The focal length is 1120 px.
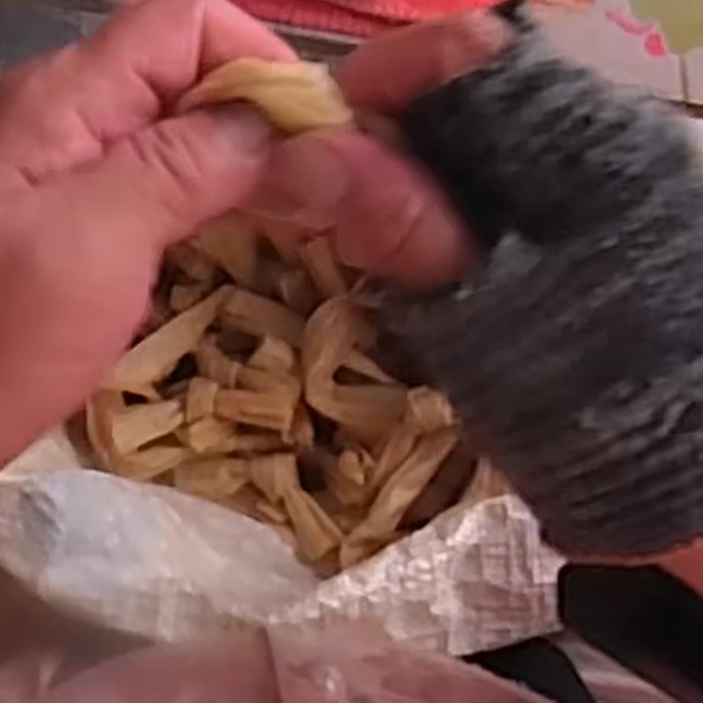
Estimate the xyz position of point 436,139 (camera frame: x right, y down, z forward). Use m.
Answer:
(0.016, -0.040, 0.213)

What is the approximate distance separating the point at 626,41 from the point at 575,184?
0.628ft

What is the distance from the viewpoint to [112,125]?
0.218 metres

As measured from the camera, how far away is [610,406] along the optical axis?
211 mm

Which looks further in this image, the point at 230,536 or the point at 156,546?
the point at 230,536

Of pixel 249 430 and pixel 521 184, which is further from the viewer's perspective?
pixel 249 430

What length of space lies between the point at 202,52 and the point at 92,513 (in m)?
0.214

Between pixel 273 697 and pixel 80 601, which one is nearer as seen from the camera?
pixel 273 697

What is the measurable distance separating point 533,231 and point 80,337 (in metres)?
0.087

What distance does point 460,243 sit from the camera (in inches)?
8.37

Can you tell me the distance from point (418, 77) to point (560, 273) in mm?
46

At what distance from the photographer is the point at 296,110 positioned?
0.217 metres

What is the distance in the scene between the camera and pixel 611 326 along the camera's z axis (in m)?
0.207

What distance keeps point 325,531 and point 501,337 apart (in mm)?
287

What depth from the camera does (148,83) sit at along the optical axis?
0.726ft

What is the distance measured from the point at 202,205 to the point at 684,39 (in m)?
0.221

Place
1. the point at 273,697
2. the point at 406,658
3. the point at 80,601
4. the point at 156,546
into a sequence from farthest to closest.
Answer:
the point at 156,546 > the point at 80,601 > the point at 406,658 > the point at 273,697

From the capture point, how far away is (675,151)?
0.670ft

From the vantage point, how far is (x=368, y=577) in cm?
40.2

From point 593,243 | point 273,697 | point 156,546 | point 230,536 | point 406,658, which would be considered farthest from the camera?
point 230,536

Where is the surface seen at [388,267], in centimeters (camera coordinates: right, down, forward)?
(0.7, -1.6, 21.7)

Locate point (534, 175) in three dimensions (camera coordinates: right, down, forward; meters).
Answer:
(0.033, -0.032, 0.205)

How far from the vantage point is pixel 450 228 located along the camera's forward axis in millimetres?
213
